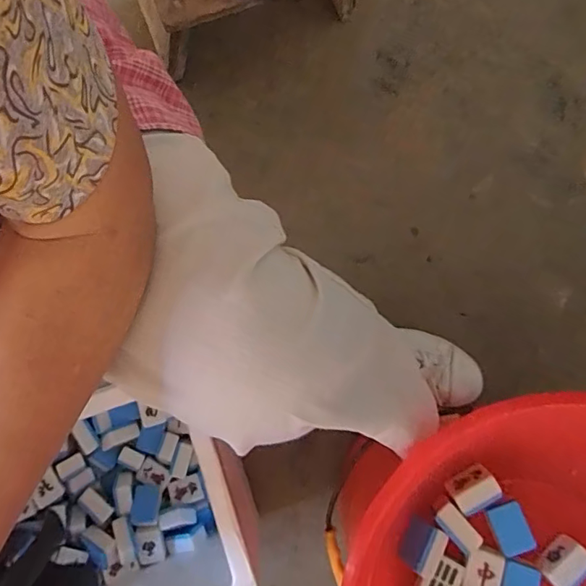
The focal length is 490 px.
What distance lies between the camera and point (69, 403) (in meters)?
0.25

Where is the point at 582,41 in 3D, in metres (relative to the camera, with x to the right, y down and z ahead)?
(0.468, -0.410, 0.793)

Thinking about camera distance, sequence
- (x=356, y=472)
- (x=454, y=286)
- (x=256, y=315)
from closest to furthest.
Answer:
1. (x=256, y=315)
2. (x=356, y=472)
3. (x=454, y=286)

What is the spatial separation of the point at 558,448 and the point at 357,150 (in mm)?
457

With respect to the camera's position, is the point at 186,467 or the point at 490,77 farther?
the point at 490,77

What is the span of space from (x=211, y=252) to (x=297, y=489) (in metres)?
0.52

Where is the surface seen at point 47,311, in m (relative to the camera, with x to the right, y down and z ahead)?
(-0.116, 0.008, 0.227)

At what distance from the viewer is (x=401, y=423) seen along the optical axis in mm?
381

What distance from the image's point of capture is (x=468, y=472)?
0.48 meters

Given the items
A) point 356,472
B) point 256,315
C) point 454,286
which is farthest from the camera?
point 454,286

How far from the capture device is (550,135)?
76.9 cm

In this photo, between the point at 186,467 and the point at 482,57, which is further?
the point at 482,57

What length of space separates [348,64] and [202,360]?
24.96 inches

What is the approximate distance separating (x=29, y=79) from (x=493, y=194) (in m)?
0.72

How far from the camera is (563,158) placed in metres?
0.77

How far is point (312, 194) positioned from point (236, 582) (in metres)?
0.50

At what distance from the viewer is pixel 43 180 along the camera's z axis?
191mm

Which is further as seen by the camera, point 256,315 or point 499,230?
point 499,230

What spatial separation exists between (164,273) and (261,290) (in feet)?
0.18

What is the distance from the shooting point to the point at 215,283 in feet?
0.87

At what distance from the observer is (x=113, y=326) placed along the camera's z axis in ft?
0.83

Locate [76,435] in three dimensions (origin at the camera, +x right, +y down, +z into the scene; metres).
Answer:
(-0.260, 0.167, 0.596)

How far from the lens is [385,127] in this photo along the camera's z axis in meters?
0.75
